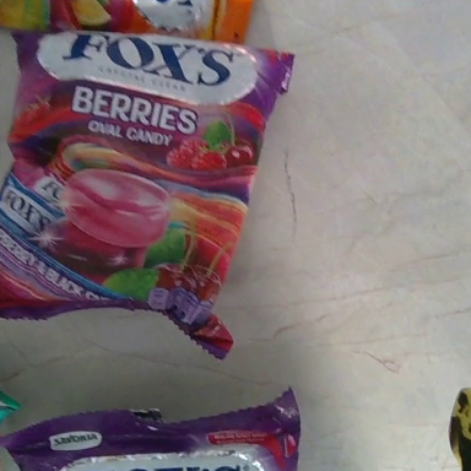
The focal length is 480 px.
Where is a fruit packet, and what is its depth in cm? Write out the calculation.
Location: (118, 210)
Opposite edges: (93, 307), (152, 35)
Apparent span = sqrt((152 - 93)^2 + (307 - 35)^2) = 278 px
Actual span: about 12.5 cm
Distance from the camera = focal length * actual span / apparent span = 480 * 12.5 / 278 = 21.6 cm
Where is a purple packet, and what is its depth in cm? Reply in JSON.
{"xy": [96, 467], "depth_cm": 21.6}
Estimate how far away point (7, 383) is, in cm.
24.9
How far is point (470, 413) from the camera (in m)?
0.087
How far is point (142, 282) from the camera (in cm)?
18.8
